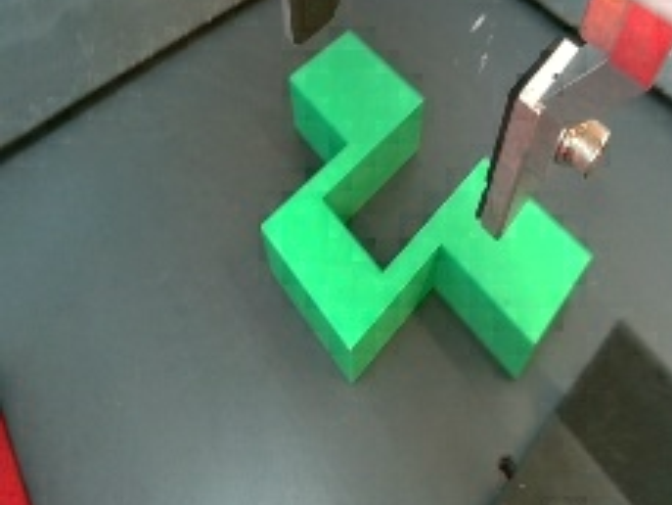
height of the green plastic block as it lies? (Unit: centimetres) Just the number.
3.0
